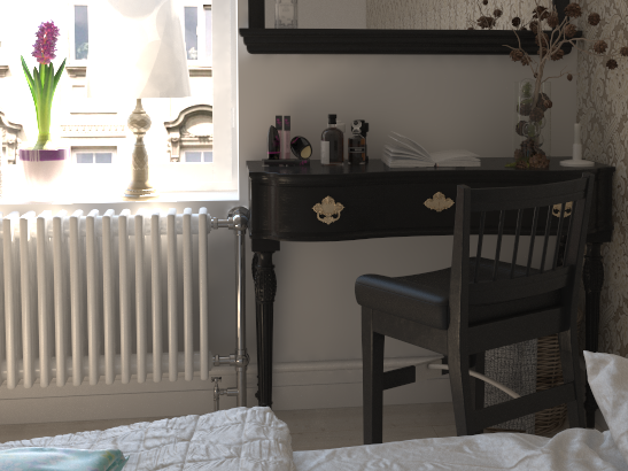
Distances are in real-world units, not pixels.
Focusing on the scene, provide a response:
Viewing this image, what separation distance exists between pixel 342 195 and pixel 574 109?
0.96 metres

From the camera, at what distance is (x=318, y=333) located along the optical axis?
3.38 meters

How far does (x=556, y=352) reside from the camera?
3.07 metres

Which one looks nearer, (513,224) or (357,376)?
(513,224)

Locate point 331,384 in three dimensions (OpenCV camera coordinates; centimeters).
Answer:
(6, 49, 340)

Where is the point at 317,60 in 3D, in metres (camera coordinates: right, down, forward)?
(0.01, -0.56, 3.23)

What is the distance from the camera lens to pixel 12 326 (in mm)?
3119

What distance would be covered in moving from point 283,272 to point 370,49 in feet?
2.54

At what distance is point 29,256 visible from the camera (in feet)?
10.2

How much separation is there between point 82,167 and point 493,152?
1.38 meters

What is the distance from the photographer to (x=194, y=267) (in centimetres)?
330

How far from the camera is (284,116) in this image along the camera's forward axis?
3176 millimetres

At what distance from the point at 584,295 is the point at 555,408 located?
1.36 ft

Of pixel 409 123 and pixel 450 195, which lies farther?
pixel 409 123

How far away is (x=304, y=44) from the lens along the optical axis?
3172 mm

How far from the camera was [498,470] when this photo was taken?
1.66 m

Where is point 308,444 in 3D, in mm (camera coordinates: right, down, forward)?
(-14, 618, 3103)

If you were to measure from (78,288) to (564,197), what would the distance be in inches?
59.1

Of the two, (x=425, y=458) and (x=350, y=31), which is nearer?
(x=425, y=458)

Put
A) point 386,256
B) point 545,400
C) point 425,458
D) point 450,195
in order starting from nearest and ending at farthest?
1. point 425,458
2. point 545,400
3. point 450,195
4. point 386,256

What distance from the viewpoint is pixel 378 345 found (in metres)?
2.64

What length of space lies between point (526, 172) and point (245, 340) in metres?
1.03

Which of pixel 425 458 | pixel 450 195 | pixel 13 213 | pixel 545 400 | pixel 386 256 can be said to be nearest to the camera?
pixel 425 458
